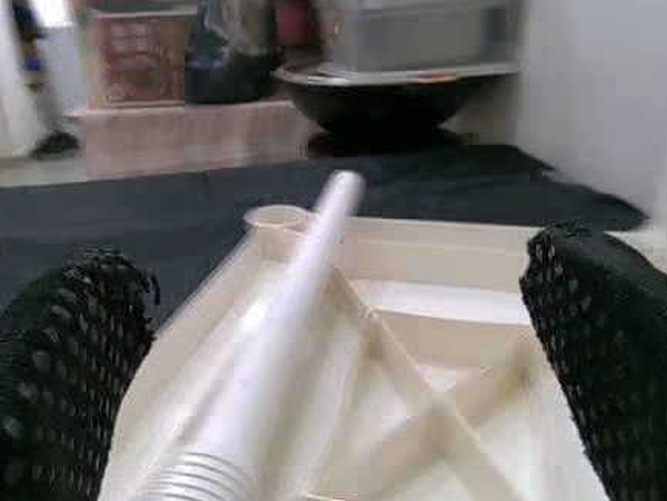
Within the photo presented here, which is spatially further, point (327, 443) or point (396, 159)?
point (396, 159)

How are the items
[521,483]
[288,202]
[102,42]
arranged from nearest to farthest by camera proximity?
1. [521,483]
2. [288,202]
3. [102,42]

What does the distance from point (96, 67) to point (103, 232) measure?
756mm

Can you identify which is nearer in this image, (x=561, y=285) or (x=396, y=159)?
(x=561, y=285)

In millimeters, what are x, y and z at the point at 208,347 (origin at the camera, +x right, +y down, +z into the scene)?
(-79, 62, 393)

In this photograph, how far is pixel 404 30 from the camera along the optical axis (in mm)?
904

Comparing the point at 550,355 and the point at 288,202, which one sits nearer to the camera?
the point at 550,355

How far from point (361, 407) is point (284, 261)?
184mm

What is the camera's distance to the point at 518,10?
885 millimetres

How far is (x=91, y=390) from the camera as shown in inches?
3.08

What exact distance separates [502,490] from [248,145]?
1072 millimetres

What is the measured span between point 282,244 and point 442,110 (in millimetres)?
531

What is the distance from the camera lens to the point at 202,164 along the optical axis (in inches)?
50.30

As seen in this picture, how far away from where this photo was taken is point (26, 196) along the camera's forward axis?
0.730 meters

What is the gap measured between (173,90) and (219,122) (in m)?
0.119

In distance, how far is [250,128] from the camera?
4.134ft

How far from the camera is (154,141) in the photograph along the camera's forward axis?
1.252 metres

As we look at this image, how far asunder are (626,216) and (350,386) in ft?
1.215

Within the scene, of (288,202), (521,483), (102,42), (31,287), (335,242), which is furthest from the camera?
(102,42)

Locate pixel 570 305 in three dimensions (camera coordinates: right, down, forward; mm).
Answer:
(33, 8, 90)

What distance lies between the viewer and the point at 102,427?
81 mm

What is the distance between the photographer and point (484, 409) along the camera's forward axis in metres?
0.337

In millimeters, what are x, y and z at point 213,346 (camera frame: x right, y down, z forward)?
(-77, 61, 395)
